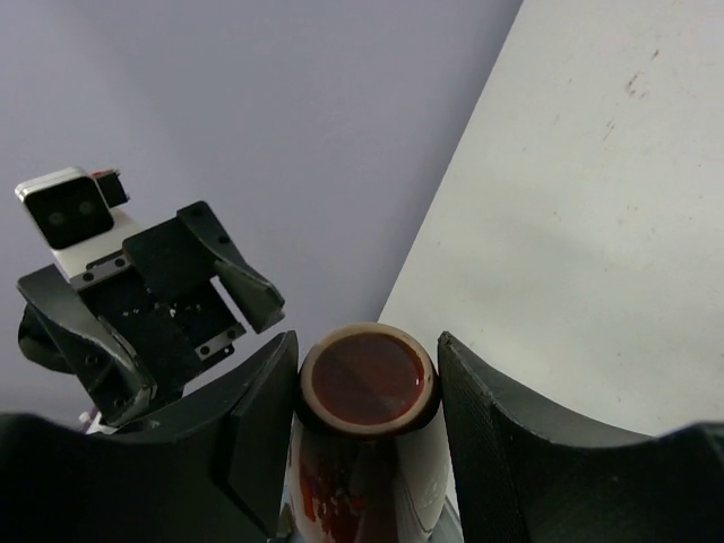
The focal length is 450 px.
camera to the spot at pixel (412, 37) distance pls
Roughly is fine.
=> Roughly 69 cm from the viewpoint.
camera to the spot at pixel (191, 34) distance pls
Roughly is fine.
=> Roughly 61 cm from the viewpoint.
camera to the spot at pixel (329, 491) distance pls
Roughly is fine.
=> Roughly 13 cm from the viewpoint.
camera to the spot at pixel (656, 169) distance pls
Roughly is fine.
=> Roughly 38 cm from the viewpoint.
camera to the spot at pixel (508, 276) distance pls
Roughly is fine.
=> Roughly 51 cm from the viewpoint.
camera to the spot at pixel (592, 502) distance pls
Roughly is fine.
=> Roughly 5 cm from the viewpoint.
